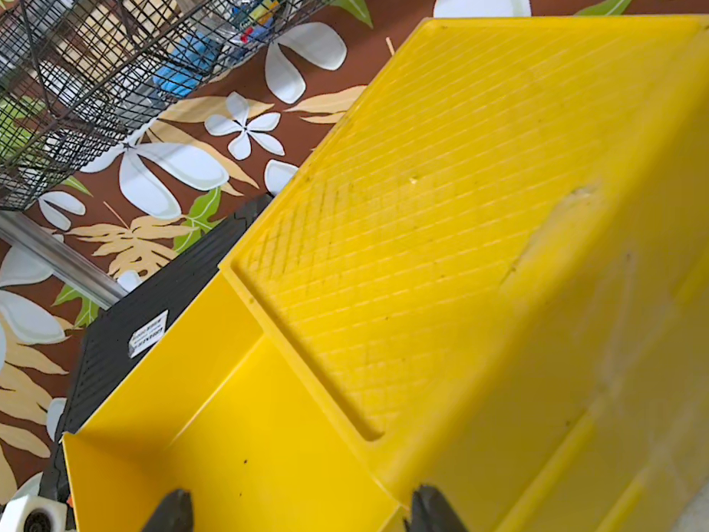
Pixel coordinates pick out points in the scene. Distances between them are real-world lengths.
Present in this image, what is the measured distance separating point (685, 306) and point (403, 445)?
141mm

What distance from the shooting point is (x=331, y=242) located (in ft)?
0.882

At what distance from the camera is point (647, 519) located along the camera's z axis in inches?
11.56

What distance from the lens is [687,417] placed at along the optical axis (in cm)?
27.9

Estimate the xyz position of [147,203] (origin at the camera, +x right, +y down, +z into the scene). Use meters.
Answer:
(-0.313, -0.088, 0.740)

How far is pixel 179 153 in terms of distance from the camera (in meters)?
0.648

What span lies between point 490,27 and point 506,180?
0.109m

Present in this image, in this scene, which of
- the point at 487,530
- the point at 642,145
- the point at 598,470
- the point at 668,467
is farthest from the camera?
the point at 668,467

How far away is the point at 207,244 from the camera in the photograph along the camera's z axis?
670 millimetres

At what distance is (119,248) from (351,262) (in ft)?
2.327

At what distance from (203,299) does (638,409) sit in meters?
0.233

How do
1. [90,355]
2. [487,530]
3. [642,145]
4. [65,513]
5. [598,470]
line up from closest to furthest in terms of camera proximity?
[642,145] → [487,530] → [598,470] → [65,513] → [90,355]

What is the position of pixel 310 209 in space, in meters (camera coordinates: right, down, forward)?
(-0.027, -0.032, 0.297)

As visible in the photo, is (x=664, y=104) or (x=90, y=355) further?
(x=90, y=355)

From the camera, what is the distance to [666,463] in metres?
0.284

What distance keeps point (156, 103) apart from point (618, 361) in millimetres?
349

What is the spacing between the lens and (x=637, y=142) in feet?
0.637

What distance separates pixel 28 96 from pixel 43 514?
1.520 ft

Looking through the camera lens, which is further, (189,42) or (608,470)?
(189,42)

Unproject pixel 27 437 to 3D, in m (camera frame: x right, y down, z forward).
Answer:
(-0.521, 0.252, 0.783)

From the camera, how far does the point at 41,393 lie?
0.815 m

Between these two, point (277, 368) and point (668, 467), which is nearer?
point (668, 467)

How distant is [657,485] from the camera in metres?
0.287
